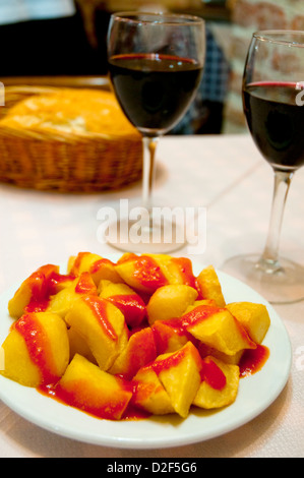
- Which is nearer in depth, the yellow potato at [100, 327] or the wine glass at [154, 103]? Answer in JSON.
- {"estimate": "yellow potato"}
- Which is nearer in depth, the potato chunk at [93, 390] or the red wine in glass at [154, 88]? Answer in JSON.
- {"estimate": "potato chunk"}
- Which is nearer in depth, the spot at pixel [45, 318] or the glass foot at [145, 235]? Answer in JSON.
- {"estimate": "spot at pixel [45, 318]"}
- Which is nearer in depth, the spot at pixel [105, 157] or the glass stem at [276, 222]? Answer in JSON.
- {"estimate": "glass stem at [276, 222]"}
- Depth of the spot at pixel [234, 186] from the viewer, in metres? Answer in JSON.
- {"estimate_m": 0.737}
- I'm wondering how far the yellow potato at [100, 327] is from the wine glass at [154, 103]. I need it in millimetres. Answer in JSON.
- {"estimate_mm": 242}
